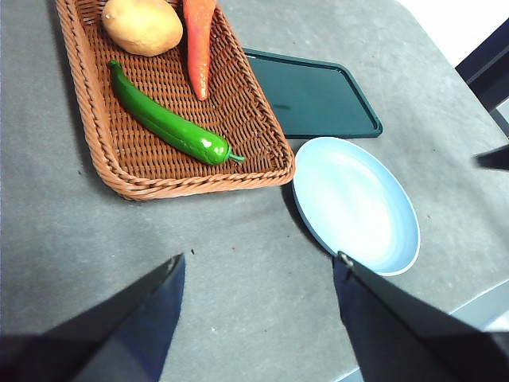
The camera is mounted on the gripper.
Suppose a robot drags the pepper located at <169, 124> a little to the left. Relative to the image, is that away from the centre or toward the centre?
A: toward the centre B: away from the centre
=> B
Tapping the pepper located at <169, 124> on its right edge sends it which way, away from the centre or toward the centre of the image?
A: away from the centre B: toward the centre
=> A
